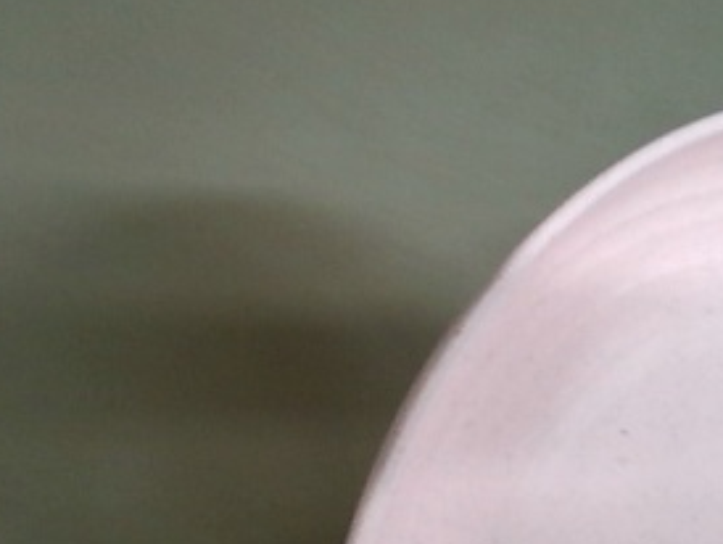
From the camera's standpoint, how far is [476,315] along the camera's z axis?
0.510ft

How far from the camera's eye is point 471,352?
0.167 m

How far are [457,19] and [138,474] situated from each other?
6.25 inches

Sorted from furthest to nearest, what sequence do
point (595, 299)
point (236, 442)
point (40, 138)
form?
point (236, 442)
point (40, 138)
point (595, 299)

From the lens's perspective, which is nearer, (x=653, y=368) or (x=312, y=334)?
(x=653, y=368)

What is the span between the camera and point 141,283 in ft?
0.895

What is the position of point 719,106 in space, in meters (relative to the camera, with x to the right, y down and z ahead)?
(0.121, -0.055, 0.346)

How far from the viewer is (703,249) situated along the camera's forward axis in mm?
189

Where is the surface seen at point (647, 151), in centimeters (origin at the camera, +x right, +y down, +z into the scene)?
(4.6, -1.9, 16.6)

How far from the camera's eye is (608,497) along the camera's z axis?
19.2cm

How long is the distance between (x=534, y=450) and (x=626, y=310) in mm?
31

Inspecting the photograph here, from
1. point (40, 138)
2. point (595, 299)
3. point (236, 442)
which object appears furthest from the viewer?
point (236, 442)

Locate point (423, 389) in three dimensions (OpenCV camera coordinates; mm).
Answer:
(9, 18, 154)

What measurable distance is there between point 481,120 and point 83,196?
119mm

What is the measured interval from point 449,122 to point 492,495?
151mm

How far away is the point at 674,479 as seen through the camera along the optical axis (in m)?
0.196

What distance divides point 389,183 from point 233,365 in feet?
0.227

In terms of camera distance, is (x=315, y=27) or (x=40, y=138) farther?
(x=315, y=27)

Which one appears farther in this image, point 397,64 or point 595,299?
point 397,64

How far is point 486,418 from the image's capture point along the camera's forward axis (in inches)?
7.03

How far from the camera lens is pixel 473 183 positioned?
31.1cm

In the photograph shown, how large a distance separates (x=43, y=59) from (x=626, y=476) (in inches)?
6.83

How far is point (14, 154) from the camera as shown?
0.853ft
